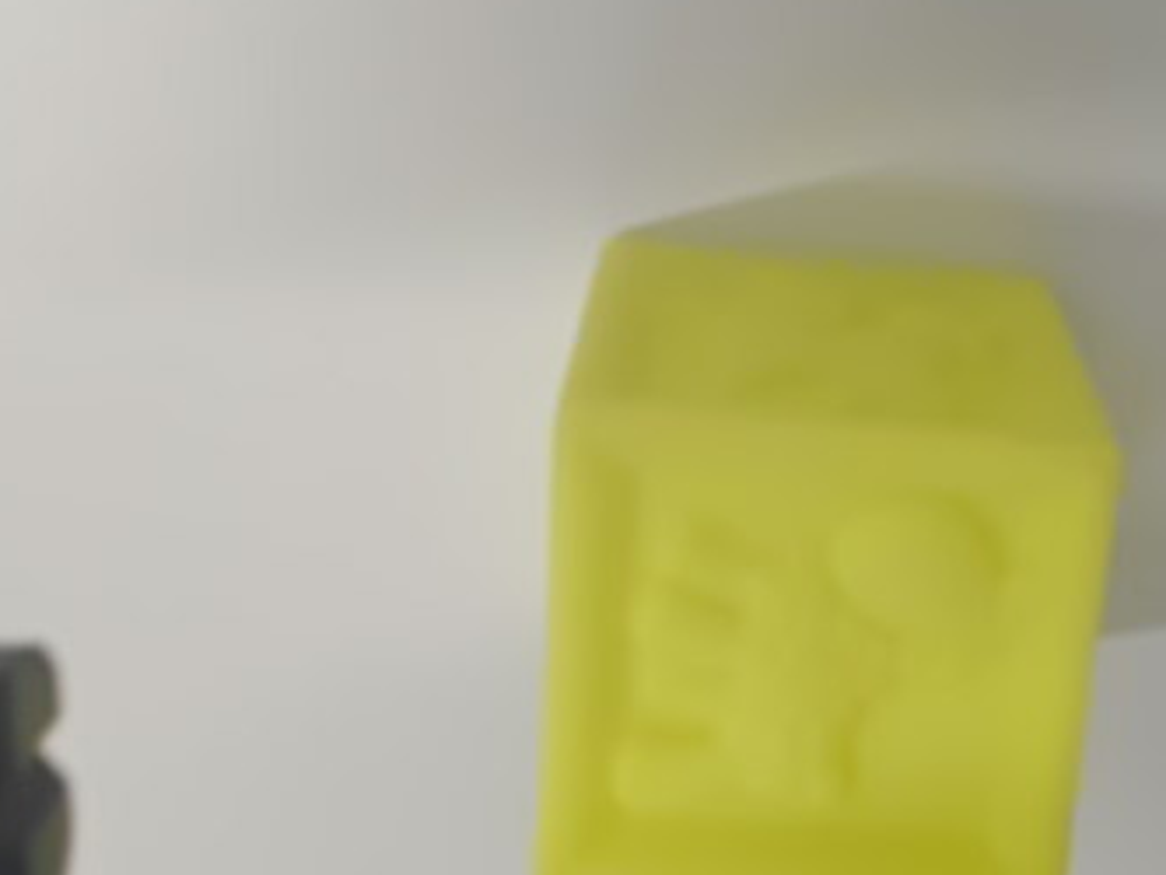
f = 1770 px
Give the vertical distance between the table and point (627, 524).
5.3 centimeters
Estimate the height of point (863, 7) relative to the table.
0.0 centimeters
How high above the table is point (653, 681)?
5.3 centimeters
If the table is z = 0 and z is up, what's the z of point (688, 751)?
5.3 centimeters
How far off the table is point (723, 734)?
5.3 centimeters
